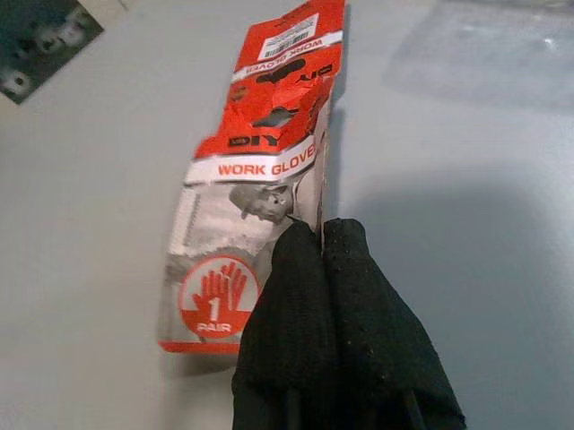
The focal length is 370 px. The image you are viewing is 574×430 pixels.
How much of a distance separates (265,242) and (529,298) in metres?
0.070

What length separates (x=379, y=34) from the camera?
152 millimetres

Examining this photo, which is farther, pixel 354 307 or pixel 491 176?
pixel 491 176

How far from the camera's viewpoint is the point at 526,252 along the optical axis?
0.091 m

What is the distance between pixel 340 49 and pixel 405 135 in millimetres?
45

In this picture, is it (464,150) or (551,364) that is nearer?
(551,364)

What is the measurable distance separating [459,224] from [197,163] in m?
0.096

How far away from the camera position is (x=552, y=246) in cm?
8.9

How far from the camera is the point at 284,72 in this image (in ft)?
0.495

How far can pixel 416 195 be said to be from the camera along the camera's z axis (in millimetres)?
111

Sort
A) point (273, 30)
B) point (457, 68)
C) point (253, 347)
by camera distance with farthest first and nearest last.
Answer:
point (273, 30), point (457, 68), point (253, 347)

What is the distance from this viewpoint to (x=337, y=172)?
0.128 m

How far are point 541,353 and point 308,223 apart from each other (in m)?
0.064

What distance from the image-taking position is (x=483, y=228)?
98 mm

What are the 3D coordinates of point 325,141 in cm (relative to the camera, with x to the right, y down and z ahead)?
(1.2, -2.4, 12.2)

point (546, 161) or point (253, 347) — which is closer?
point (253, 347)

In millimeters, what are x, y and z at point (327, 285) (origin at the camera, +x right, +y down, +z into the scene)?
(7, 14, 71)

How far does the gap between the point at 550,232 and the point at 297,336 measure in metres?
0.073

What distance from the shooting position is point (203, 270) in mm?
118

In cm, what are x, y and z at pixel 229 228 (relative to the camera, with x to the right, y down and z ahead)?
(-2.0, 0.5, 11.8)

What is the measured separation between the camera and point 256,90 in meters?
0.154

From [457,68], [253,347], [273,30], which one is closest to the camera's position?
[253,347]

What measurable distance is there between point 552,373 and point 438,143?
0.228 ft
